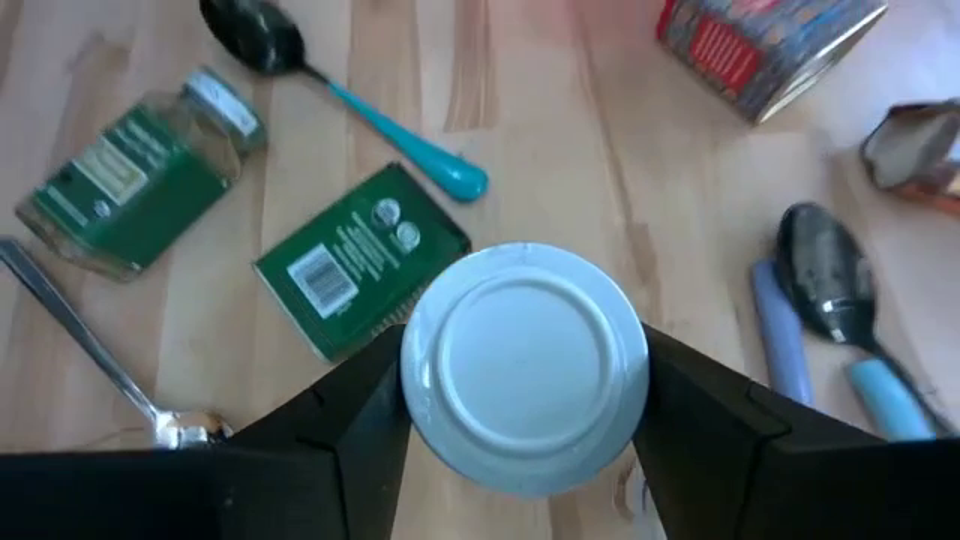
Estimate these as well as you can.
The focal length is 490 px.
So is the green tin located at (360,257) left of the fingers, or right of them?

I'm going with left.

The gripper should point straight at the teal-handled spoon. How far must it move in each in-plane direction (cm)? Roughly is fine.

Move 8 centimetres to the left and 5 centimetres up to align with the teal-handled spoon.

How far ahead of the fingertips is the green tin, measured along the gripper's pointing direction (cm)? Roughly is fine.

11 centimetres ahead.

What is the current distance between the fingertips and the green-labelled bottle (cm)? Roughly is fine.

Roughly 21 centimetres.

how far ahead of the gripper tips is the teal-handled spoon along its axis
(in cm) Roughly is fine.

Estimated 19 centimetres.

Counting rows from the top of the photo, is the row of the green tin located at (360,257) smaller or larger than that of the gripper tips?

The row number is smaller for the green tin located at (360,257).

